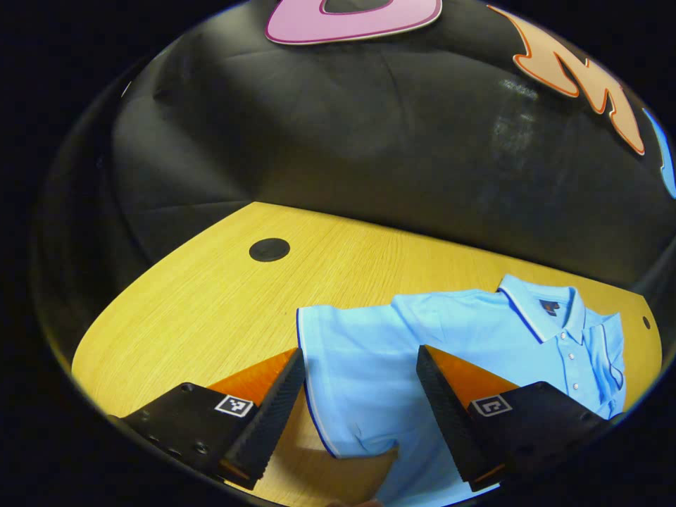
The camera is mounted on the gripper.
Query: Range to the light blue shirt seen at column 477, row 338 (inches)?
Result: Roughly 6.2 in.
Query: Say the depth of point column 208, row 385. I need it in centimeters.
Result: Roughly 11.7 cm.
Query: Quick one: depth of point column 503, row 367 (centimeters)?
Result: Roughly 12.7 cm.
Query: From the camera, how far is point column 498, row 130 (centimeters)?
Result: Roughly 17.2 cm.
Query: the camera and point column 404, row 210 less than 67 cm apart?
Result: Yep.
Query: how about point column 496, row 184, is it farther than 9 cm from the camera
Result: Yep.
